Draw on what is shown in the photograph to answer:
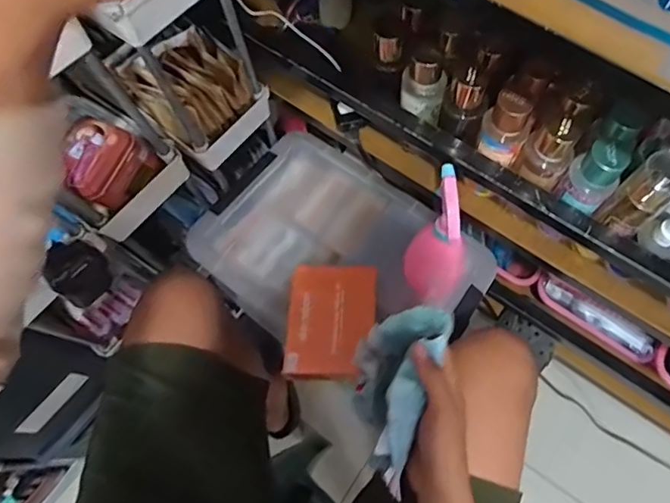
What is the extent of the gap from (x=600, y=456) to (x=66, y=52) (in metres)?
1.225

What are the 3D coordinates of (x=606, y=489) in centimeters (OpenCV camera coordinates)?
(59.2, 51.3, 107.0)

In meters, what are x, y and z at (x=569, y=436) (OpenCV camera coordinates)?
(0.559, 0.433, 1.163)

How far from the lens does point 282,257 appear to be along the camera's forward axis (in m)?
0.768

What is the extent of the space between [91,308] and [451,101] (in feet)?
2.181

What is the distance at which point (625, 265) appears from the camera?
0.501m

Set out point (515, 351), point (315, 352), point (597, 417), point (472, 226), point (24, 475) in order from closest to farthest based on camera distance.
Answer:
point (515, 351)
point (315, 352)
point (472, 226)
point (24, 475)
point (597, 417)

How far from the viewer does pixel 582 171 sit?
1.566 ft

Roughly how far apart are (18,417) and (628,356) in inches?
37.15

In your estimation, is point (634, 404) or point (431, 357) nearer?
point (431, 357)

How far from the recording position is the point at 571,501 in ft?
3.679

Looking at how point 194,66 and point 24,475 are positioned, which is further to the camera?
point 24,475

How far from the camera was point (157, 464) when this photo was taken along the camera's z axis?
63.6 cm

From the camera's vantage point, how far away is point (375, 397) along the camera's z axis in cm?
47.1

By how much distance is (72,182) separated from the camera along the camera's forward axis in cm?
61.0

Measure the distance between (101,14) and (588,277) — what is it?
1.934 ft

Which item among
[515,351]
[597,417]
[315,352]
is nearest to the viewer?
[515,351]

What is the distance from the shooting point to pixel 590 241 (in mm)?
498

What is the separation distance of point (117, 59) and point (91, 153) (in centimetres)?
13.0

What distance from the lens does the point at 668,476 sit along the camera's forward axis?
1002 mm

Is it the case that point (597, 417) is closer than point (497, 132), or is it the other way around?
point (497, 132)

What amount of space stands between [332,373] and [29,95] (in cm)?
46.7

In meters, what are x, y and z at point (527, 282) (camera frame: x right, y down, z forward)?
(0.348, 0.055, 0.866)
